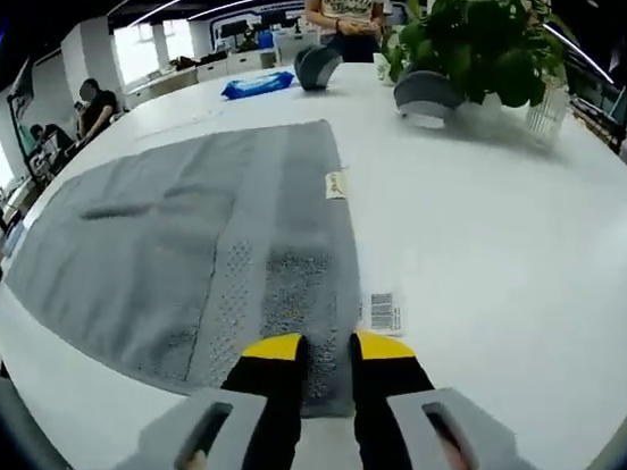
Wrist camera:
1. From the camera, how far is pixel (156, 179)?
10.2 inches.
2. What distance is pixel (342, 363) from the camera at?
4.5 inches.
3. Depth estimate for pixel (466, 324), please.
4.7 inches.
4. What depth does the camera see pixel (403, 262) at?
6.1 inches.
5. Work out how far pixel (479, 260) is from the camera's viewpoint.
5.8 inches.
